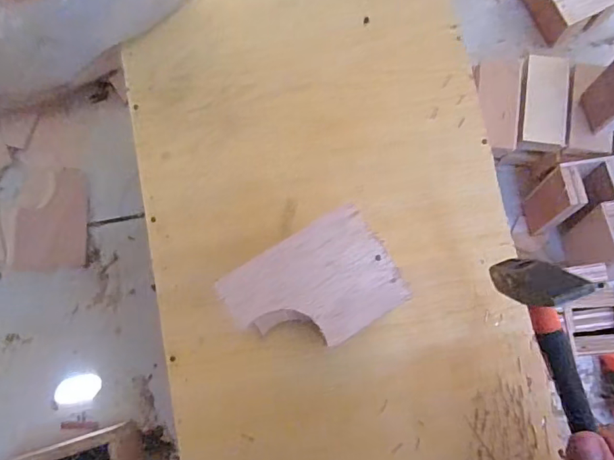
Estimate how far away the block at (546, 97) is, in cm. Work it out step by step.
Edge pixels: (548, 56), (542, 151)
True span ≈ 9.5 cm
Span in the image = sqrt((548 - 542)^2 + (151 - 56)^2) = 95 px
Focal length ≈ 470 px
Depth = focal length * true span / span in the image = 470 * 9.5 / 95 = 47.0 cm
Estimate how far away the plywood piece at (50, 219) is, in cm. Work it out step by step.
Edge pixels: (49, 169), (49, 270)
True span ≈ 11.2 cm
Span in the image = 270 - 169 = 101 px
Depth = focal length * true span / span in the image = 470 * 11.2 / 101 = 52.1 cm
